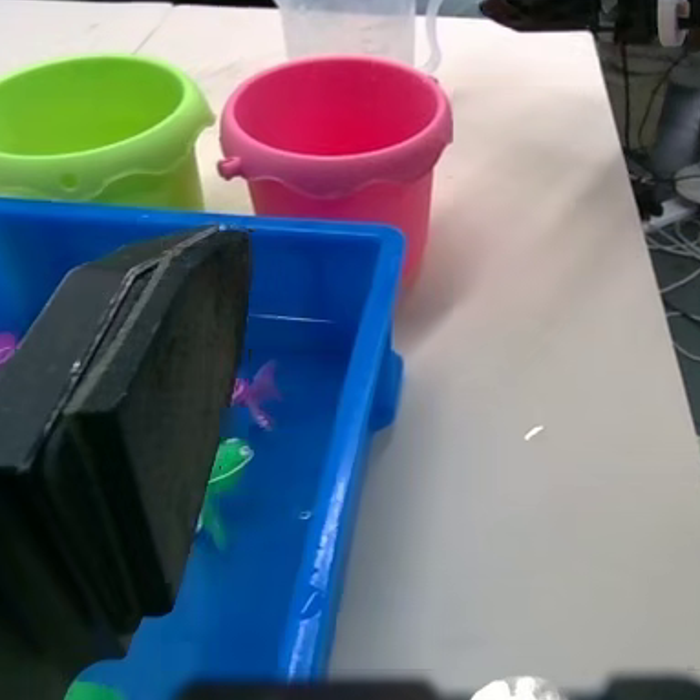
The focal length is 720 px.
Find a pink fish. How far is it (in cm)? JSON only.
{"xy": [253, 392], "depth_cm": 30.8}
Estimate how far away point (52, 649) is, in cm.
6.1
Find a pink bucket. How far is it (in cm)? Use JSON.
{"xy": [333, 136], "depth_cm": 38.6}
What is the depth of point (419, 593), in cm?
25.2
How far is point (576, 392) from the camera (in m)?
0.33
